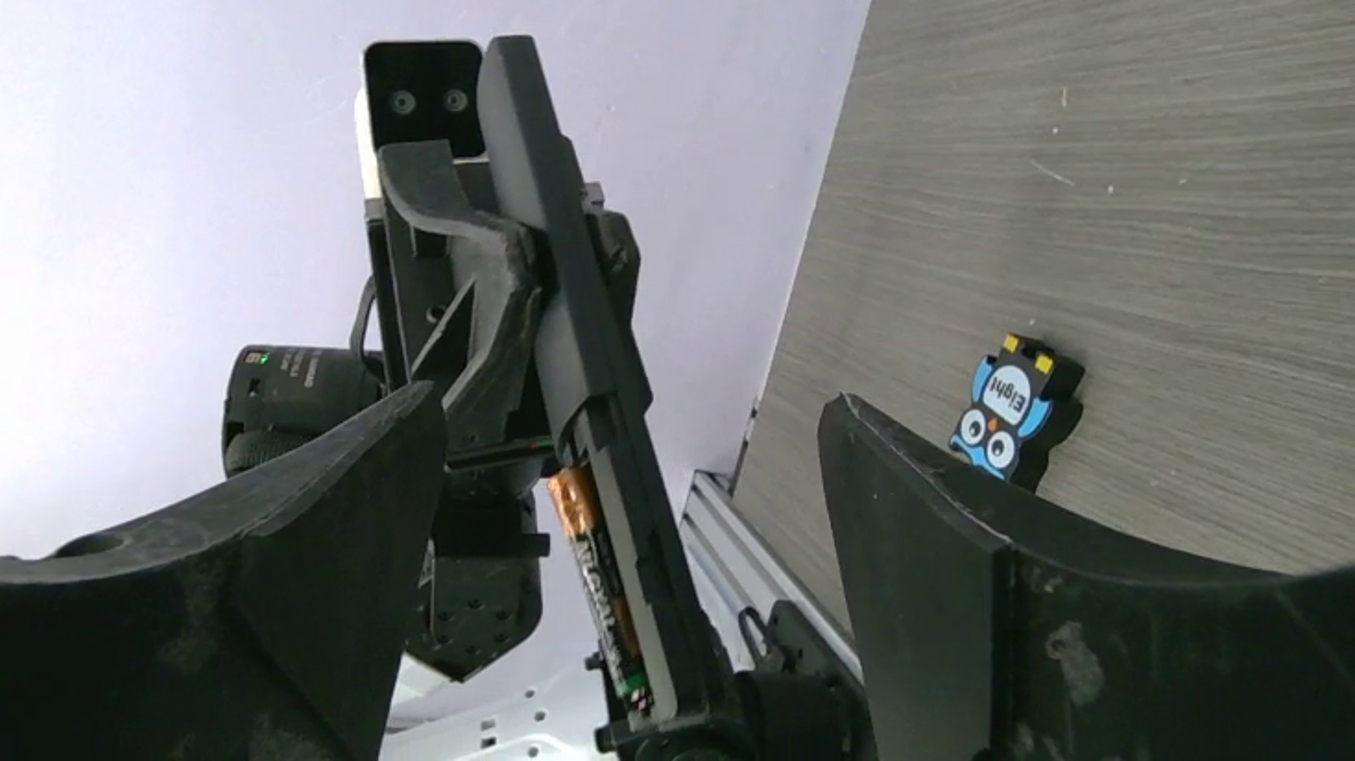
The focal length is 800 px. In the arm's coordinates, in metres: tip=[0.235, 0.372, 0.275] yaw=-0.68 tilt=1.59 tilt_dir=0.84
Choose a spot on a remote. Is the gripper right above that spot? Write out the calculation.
Remote: at (552, 272)
Going straight down, the gripper lands at: (630, 410)
Offset right in the picture ≈ 0.005 m (as if seen from straight overhead; perspective puts the point's pixel left of the landing spot)
Offset up in the picture ≈ 0.025 m
Picture right, in the arm's axes = (cos(yaw), sin(yaw)) = (cos(-0.68), sin(-0.68)) = (0.778, -0.629)
Picture up, in the arm's axes = (-sin(yaw), cos(yaw)) = (0.629, 0.778)
Move = offset right × picture right + offset up × picture up = 0.005 × (0.778, -0.629) + 0.025 × (0.629, 0.778) = (0.020, 0.016) m
Target = tip + move = (0.235, 0.372) + (0.020, 0.016) = (0.255, 0.388) m
Length of the move = √(0.020² + 0.016²) = 0.026 m
Lined up (within 0.02 m)? 0.026 ≥ 0.02, so no
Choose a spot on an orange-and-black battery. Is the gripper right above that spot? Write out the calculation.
Orange-and-black battery: at (599, 562)
Going straight down, the gripper lands at: (630, 410)
Offset right in the picture ≈ -0.016 m
Offset up in the picture ≈ -0.023 m
Picture right, in the arm's axes = (cos(yaw), sin(yaw)) = (cos(-0.68), sin(-0.68)) = (0.778, -0.629)
Picture up, in the arm's axes = (-sin(yaw), cos(yaw)) = (0.629, 0.778)
Move = offset right × picture right + offset up × picture up = -0.016 × (0.778, -0.629) + (-0.023) × (0.629, 0.778) = (-0.027, -0.008) m
Target = tip + move = (0.235, 0.372) + (-0.027, -0.008) = (0.208, 0.364) m
Length of the move = √((-0.027)² + (-0.008)²) = 0.028 m
Lined up (within 0.02 m)? 0.028 ≥ 0.02, so no
